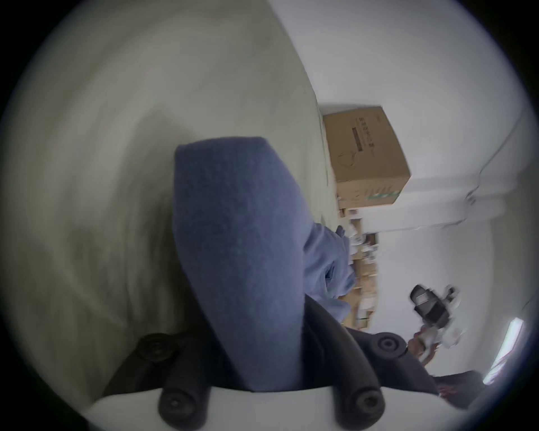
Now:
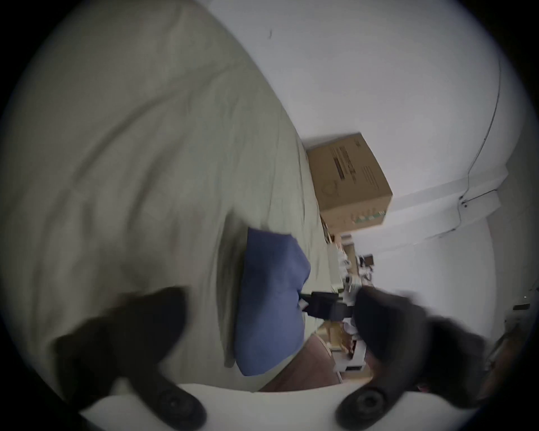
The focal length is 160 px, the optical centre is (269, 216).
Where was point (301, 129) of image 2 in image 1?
[320, 93]
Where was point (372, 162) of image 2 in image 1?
[393, 138]
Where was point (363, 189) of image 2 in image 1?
[382, 165]
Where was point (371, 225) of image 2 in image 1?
[383, 203]
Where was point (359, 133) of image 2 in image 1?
[380, 107]
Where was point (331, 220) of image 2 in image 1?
[345, 193]
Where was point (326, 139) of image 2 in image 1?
[344, 109]
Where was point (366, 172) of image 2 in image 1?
[386, 148]
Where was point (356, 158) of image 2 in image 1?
[375, 132]
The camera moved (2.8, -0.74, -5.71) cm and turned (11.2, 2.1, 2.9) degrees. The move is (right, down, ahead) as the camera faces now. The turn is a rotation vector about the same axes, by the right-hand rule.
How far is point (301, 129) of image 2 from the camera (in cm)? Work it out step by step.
In image 1: (320, 93)
Lens distortion: too large to triangulate
Depth by eye ≈ 106.7 cm
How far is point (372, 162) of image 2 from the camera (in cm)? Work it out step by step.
In image 1: (393, 138)
Lens distortion: too large to triangulate
Depth by eye ≈ 90.7 cm
